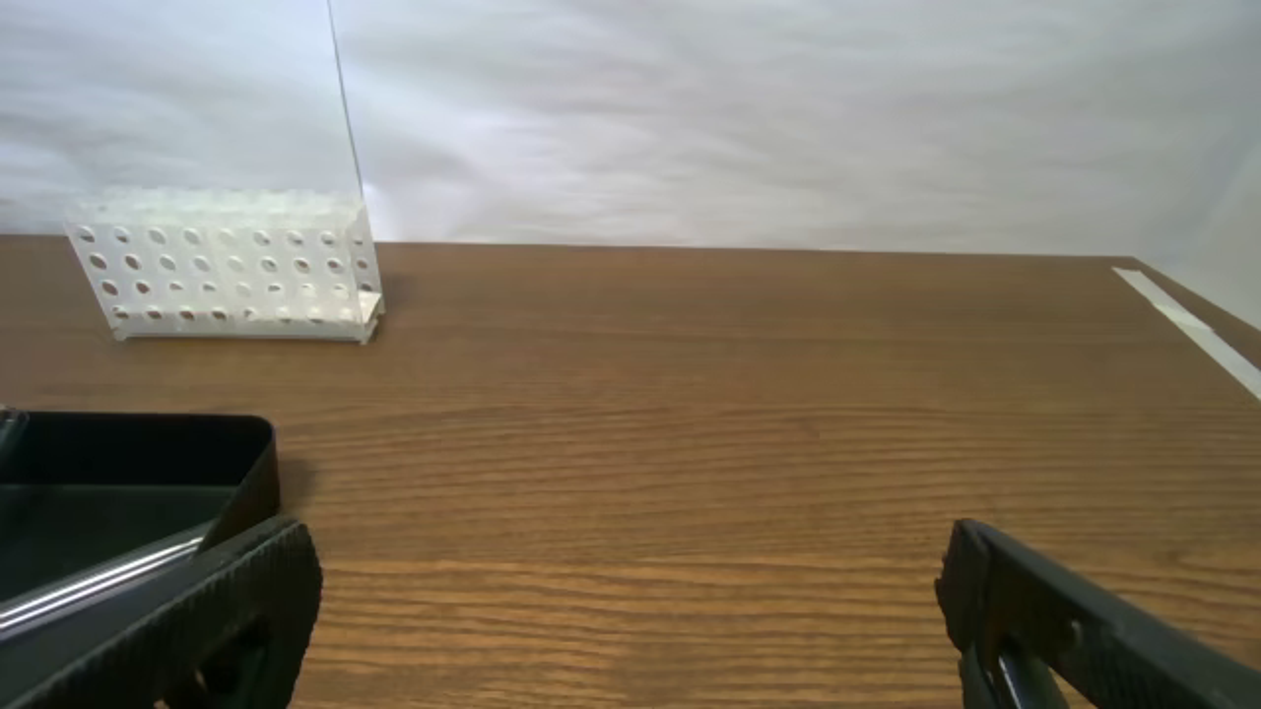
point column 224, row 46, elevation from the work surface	17.0 cm
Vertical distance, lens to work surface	24.9 cm
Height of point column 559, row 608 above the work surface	0.0 cm
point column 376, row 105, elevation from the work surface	12.7 cm
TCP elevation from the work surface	17.0 cm
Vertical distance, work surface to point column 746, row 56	17.6 cm
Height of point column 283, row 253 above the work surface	6.9 cm
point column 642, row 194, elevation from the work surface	5.2 cm
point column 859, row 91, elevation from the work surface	15.2 cm
